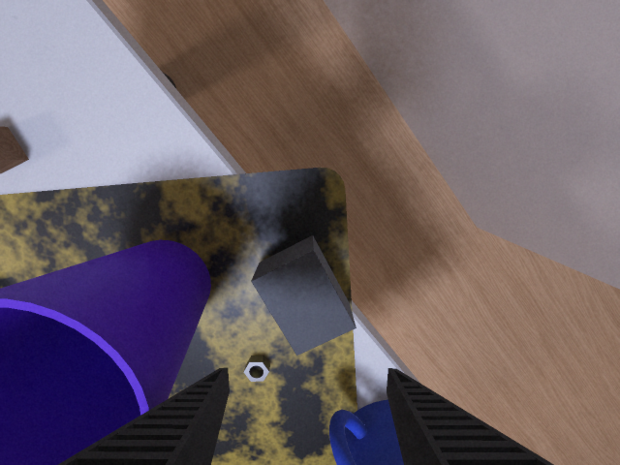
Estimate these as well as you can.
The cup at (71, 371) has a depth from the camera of 16.2 centimetres.
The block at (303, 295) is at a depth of 18.5 centimetres.
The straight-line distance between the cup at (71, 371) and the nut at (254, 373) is 11.3 centimetres.
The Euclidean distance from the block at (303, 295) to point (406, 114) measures 70.3 centimetres.
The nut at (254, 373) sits 23.1 centimetres from the camera.
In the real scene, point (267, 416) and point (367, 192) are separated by 67.6 centimetres, point to point.
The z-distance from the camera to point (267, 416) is 24.6 centimetres.
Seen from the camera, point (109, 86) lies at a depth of 18.7 centimetres.
